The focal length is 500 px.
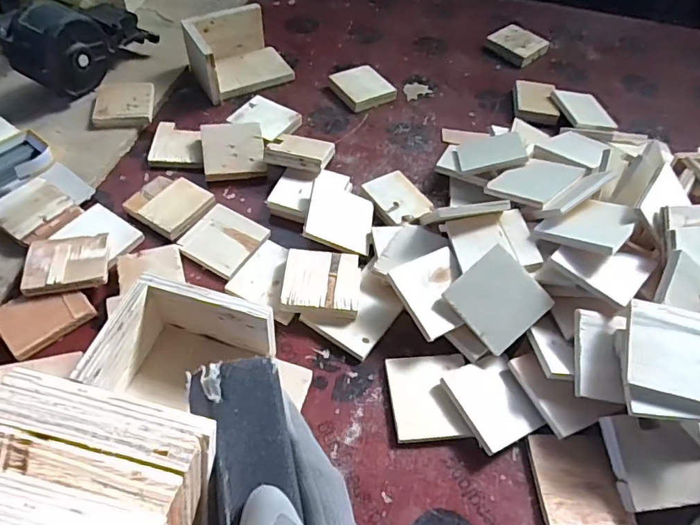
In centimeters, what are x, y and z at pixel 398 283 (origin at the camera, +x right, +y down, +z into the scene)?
(5.4, 2.3, 56.9)

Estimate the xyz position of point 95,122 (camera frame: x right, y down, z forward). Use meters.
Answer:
(-0.389, -0.214, 0.755)

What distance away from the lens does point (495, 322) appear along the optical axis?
0.551 meters

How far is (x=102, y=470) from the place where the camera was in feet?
0.604

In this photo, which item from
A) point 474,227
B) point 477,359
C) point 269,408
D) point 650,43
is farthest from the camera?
point 650,43

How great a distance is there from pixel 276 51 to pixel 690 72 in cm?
76.3

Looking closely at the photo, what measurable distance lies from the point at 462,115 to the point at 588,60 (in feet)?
1.016

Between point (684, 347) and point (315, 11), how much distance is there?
88.8 cm

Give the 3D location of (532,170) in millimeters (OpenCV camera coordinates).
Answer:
(239, -120, 671)

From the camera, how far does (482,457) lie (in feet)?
1.681

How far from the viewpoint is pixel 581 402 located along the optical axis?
51.1 cm

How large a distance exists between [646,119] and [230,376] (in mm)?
898

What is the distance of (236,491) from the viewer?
0.219 m

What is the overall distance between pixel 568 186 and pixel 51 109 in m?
0.766

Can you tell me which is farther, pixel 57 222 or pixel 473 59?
pixel 473 59

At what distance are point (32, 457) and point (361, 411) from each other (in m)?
0.384

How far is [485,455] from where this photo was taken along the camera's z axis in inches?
19.96

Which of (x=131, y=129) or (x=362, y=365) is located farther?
(x=131, y=129)

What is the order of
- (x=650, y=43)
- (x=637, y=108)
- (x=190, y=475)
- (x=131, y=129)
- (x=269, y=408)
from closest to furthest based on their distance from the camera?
(x=190, y=475)
(x=269, y=408)
(x=131, y=129)
(x=637, y=108)
(x=650, y=43)

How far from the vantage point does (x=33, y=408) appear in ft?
0.648

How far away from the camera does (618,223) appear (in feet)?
1.859

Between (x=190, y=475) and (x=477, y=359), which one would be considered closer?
(x=190, y=475)

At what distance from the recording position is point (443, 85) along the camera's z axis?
88.6cm
